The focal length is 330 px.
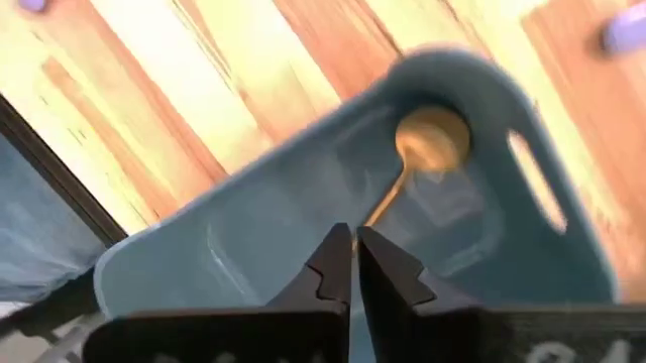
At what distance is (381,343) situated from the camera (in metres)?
0.076

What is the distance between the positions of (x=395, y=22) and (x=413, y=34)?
0.012 m

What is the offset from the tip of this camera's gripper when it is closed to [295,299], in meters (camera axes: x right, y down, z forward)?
(-0.017, 0.003, -0.050)

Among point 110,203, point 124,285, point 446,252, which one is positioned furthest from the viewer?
point 110,203

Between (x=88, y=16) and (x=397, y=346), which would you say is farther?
(x=88, y=16)

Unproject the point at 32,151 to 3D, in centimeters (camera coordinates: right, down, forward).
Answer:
(-20.7, -2.1, 22.6)

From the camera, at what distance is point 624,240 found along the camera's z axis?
19.8cm

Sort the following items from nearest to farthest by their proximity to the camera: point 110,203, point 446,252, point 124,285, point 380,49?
point 124,285 → point 380,49 → point 446,252 → point 110,203

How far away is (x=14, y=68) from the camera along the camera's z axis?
0.695 feet

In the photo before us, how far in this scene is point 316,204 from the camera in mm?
211

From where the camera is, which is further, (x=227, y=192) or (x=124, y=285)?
(x=227, y=192)

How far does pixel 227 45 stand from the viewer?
192mm

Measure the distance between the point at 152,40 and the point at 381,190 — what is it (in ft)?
0.544

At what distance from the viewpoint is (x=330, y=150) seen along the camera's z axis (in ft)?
0.656

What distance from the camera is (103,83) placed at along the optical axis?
208 mm

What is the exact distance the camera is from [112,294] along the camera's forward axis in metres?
0.153

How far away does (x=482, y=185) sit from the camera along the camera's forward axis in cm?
19.4

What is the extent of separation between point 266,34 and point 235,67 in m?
0.027

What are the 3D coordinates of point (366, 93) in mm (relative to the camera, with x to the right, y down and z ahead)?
(21, -50, 186)

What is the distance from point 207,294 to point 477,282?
171 millimetres

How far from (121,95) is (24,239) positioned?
29.2cm

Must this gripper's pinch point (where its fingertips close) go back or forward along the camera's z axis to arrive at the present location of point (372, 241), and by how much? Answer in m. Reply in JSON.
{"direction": "back", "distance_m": 0.020}

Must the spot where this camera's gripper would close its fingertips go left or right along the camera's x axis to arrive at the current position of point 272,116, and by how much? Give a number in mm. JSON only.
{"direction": "left", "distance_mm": 46}

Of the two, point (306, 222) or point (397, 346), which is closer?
point (397, 346)

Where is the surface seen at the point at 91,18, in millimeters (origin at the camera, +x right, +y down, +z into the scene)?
(-145, -99, 197)

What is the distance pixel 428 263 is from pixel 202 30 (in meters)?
0.200

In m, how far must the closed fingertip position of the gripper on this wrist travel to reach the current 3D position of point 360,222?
0.101
